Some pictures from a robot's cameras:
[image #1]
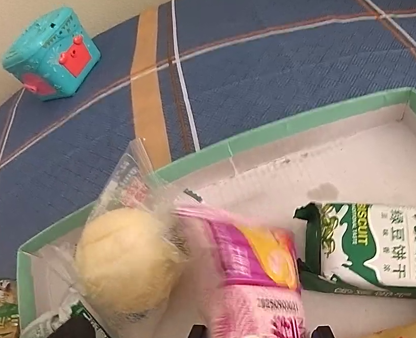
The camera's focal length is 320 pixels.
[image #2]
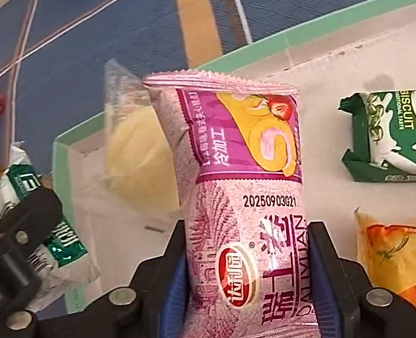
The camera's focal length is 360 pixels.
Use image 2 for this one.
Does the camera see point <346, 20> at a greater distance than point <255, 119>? yes
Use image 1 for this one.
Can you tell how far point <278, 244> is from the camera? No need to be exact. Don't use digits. thirteen centimetres
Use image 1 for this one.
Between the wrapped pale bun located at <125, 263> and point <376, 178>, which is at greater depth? point <376, 178>
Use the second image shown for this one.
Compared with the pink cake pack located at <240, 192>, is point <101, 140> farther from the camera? yes
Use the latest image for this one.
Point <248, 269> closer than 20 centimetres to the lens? yes
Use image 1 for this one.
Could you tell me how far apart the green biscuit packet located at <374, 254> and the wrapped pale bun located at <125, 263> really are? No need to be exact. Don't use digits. twelve centimetres
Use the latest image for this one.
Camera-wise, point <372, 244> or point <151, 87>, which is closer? point <151, 87>
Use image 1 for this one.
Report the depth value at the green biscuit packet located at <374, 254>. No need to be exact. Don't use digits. twelve centimetres
